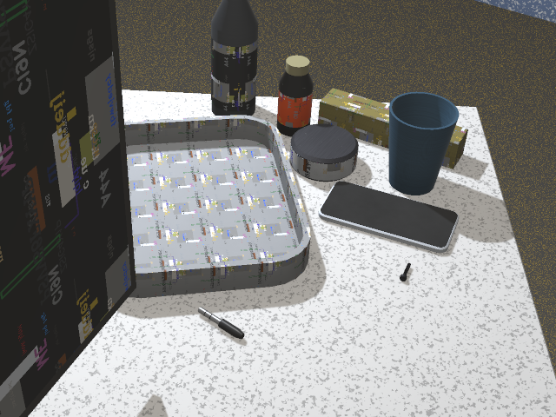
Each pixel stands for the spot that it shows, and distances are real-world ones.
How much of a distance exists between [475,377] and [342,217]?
25.6cm

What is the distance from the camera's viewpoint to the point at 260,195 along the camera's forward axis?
1.064 metres

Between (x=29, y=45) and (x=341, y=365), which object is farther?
(x=341, y=365)

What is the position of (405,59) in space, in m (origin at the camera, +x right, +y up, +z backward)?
(0.437, 0.512, -3.045)

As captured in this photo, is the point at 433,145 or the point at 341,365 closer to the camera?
the point at 341,365

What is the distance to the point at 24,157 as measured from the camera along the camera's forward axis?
1.972ft

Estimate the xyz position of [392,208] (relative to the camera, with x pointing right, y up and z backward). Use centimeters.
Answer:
(13.5, -0.1, -104.8)

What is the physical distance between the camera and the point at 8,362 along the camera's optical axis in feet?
2.162

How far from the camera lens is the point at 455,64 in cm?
303.3

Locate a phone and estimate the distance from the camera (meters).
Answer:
[389,216], 1.036 meters

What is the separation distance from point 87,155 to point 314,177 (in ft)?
1.493

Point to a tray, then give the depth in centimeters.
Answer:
[213,206], 104.4 centimeters

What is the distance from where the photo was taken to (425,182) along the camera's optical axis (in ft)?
3.513

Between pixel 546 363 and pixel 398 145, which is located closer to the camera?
pixel 546 363

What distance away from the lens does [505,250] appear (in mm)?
1011

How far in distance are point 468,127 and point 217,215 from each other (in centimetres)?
39.2

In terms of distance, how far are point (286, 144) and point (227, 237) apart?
204 millimetres

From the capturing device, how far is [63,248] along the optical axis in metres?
0.685

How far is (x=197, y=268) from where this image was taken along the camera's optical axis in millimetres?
914
